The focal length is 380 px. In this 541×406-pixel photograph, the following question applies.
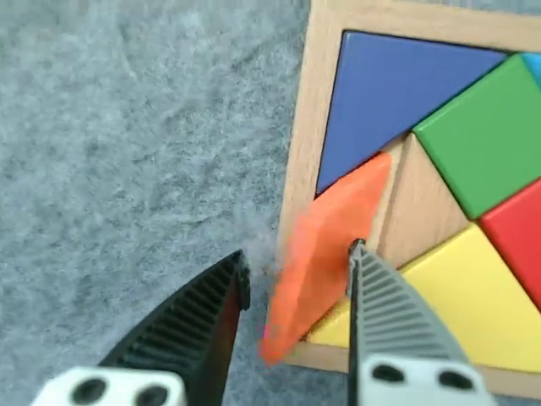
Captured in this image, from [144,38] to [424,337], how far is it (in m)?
0.116

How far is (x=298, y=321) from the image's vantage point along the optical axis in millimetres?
126

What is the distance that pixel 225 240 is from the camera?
0.134 metres

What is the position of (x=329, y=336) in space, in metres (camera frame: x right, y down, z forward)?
(0.021, 0.046, 0.135)

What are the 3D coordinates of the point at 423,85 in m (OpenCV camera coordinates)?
(0.046, -0.035, 0.113)

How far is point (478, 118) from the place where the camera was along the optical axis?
0.370 ft

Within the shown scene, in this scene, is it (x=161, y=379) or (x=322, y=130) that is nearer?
(x=161, y=379)

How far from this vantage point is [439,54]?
0.111 meters

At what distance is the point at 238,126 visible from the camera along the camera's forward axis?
12.5 centimetres

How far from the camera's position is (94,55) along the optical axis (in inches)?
4.84

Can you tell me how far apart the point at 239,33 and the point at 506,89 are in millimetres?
81

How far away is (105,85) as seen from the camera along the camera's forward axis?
12.5cm

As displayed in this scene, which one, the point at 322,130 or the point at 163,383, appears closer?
the point at 163,383

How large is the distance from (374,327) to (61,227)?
110 millimetres

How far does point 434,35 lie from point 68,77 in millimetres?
114

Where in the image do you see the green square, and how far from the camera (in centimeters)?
(486, 136), 11.3 centimeters

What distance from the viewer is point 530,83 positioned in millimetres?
109

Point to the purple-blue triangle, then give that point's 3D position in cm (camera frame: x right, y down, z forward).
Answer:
(397, 94), at (3.8, -3.3, 11.4)

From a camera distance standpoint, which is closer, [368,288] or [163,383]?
[163,383]
